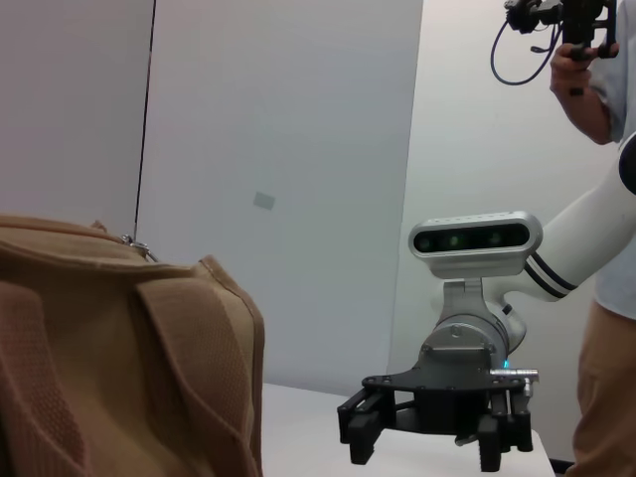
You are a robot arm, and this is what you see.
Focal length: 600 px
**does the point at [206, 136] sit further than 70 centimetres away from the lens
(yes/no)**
Yes

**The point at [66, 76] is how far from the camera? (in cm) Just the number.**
73.2

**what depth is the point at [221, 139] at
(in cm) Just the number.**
90.5

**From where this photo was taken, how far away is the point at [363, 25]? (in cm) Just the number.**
86.7

